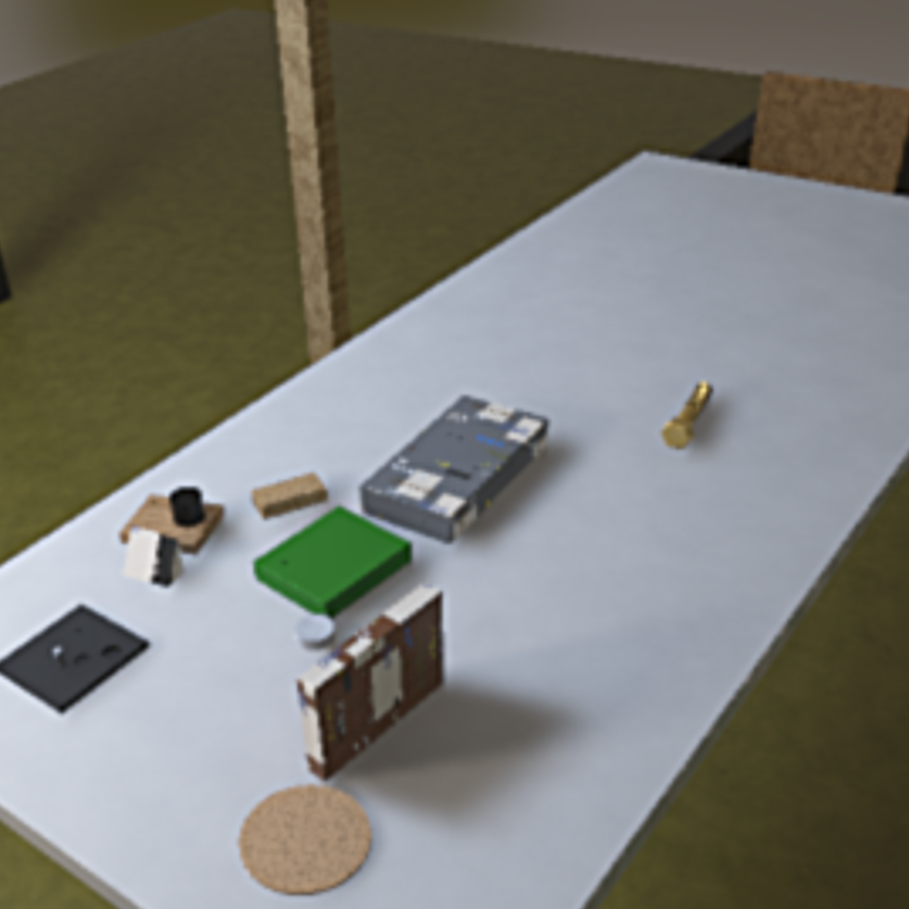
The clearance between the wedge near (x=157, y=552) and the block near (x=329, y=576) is 3.0 in.
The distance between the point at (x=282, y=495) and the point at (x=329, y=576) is 6.2 in.
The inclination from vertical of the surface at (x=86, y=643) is 89 degrees.
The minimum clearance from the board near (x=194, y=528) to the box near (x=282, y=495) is 1.3 in.
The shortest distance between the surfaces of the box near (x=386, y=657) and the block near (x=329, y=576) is 4.6 in.
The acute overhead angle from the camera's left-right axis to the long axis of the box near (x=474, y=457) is 59 degrees.
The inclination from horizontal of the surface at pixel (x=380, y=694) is 90 degrees.
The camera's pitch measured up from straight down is 57 degrees.
